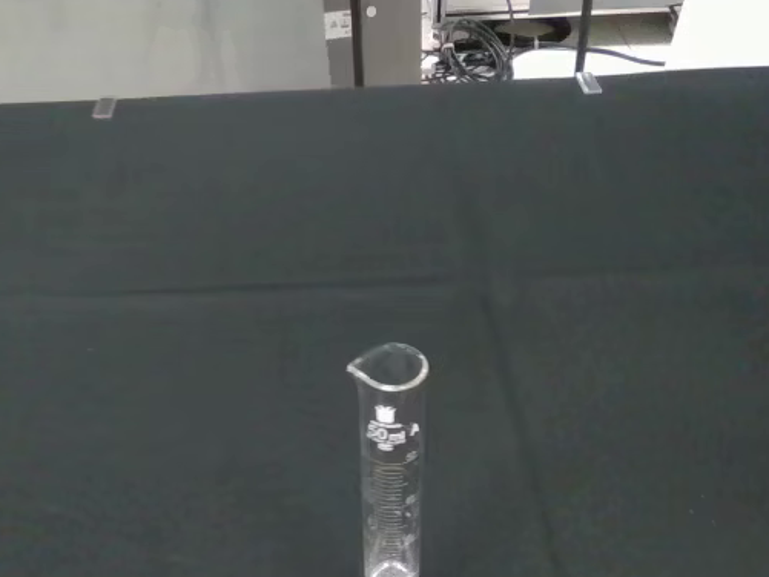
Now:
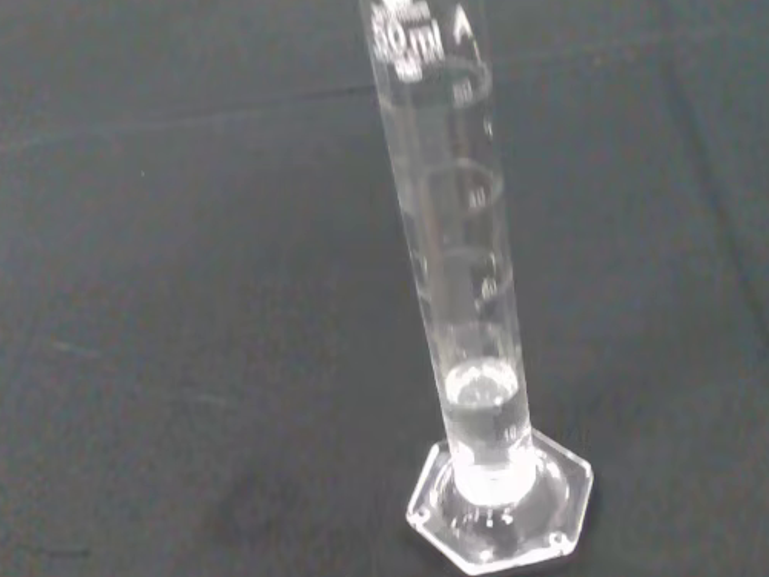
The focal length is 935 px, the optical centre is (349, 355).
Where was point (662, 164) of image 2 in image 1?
[483, 383]
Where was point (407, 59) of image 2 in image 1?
[385, 442]
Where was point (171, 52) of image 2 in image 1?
[94, 225]
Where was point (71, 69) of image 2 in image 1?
[3, 231]
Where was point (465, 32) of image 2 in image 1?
[416, 431]
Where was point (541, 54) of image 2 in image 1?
[396, 272]
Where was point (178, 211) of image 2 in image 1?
[127, 387]
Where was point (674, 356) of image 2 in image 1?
[494, 537]
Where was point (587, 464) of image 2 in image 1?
out of view
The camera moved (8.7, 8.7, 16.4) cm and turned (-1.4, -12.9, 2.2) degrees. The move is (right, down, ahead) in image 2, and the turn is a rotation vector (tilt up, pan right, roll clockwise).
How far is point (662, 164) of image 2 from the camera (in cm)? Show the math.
Match in image 1: (483, 383)
Lens distortion: small
Corrected for the turn = (483, 383) rotated by (1.4, 12.9, -2.2) degrees = (709, 351)
Parallax in y = 351 - 164 = 187 px
Pixels from centre = 351 - 355 = -4 px
Depth = (focal length · move down - pixels from centre · move ahead) / parallax = (935 · 8.7 - (-4) · 16.4) / 187 = (8134.5 - (-65.6)) / 187 = 8200.1 / 187 = 43.9 cm
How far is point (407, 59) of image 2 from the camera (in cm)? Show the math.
Match in image 1: (385, 442)
Lens distortion: small
Corrected for the turn = (385, 442) rotated by (1.4, 12.9, -2.2) degrees = (604, 416)
Parallax in y = 416 - 59 = 357 px
Pixels from centre = 416 - 355 = 61 px
Depth = (focal length · move down - pixels from centre · move ahead) / parallax = (935 · 8.7 - 61 · 16.4) / 357 = (8134.5 - 1000.4) / 357 = 7134.1 / 357 = 20.0 cm
